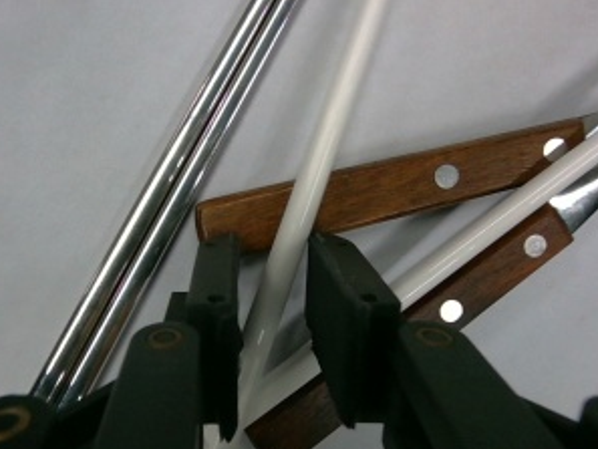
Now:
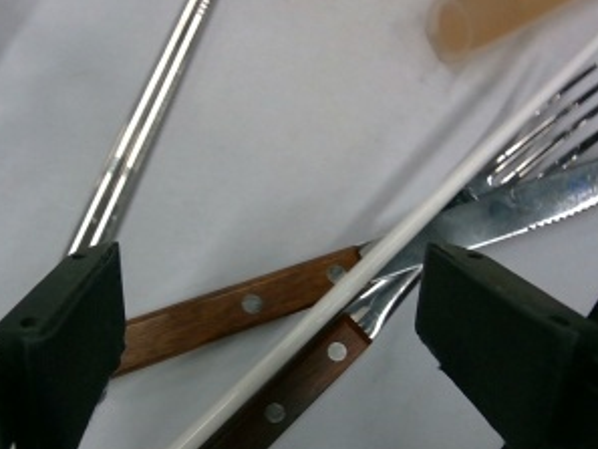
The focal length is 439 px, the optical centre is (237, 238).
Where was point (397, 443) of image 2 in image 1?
[571, 359]
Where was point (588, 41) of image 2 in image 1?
out of view
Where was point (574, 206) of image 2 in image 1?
out of view
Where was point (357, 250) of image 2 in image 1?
[581, 123]
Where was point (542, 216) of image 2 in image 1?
out of view
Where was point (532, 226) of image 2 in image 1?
out of view
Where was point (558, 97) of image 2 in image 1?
out of view
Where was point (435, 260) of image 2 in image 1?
on the gripper
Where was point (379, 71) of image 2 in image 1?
out of view
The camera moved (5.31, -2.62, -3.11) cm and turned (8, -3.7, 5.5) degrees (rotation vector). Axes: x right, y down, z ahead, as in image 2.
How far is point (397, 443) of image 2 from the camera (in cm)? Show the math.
Same point in image 1: (571, 359)
Lens distortion: small
Without the rotation = (571, 359) rotated by (-8, 3.7, -5.5) degrees = (650, 399)
Shift in x = 650 − 397 = 253 px
Pixels from centre = 650 − 237 = 413 px
Depth = (focal length × move right − pixels from centre × move ahead) / shift = (439 × 5.31 − 413 × (-3.11)) / 253 = (2331.09 − (-1284.43)) / 253 = 3615.52 / 253 = 14.3 cm
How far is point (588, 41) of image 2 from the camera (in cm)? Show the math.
Same point in image 1: out of view, so can't triangulate
Depth by eye ≈ 14.8 cm
